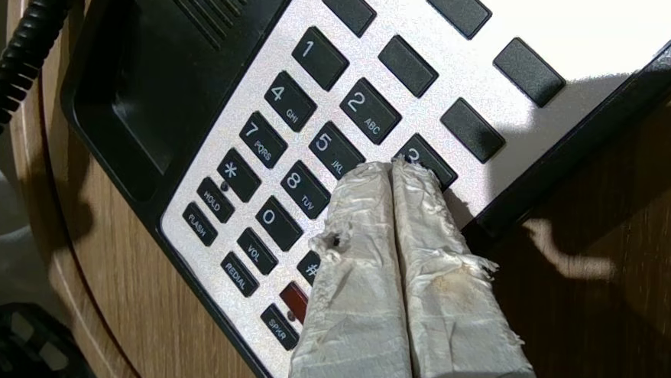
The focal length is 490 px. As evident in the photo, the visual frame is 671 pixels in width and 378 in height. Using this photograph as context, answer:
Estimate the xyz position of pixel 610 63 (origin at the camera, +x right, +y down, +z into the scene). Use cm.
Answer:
(6.0, -2.7, 10.8)

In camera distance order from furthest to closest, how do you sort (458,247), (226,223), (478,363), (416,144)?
(226,223)
(416,144)
(458,247)
(478,363)

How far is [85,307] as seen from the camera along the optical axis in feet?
0.824

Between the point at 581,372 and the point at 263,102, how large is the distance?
132mm

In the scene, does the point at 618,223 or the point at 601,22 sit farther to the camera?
the point at 618,223

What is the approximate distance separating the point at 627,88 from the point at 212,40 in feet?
0.402

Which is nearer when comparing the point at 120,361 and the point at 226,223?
the point at 226,223

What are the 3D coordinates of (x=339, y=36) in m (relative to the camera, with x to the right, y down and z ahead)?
(0.001, -0.043, 0.140)

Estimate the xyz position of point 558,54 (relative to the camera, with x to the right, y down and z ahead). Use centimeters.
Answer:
(5.1, -3.1, 11.3)

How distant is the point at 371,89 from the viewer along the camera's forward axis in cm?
13.7

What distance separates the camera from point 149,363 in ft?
0.761

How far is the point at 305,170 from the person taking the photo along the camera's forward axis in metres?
0.153

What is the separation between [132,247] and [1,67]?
0.331 feet

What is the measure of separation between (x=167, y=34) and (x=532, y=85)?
0.124m

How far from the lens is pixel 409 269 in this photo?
8.8cm

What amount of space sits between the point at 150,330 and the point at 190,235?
0.075 metres

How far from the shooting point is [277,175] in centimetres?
16.0

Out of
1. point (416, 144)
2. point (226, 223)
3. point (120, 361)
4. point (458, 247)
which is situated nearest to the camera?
point (458, 247)

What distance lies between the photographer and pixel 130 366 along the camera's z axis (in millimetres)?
237

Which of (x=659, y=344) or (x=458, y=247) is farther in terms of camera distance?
(x=659, y=344)

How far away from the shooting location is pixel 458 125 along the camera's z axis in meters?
0.127

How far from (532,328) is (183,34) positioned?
0.499 ft

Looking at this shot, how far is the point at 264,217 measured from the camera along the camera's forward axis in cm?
16.5
